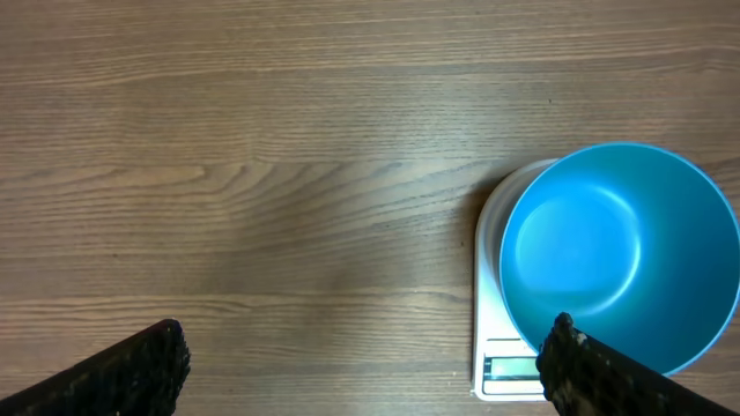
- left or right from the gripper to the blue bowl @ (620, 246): right
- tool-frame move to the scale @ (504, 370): 12cm to the right / 21cm down / 17cm forward
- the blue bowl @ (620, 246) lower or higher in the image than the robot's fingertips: higher
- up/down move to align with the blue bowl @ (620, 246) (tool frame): 10cm down
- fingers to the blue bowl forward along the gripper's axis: 20cm
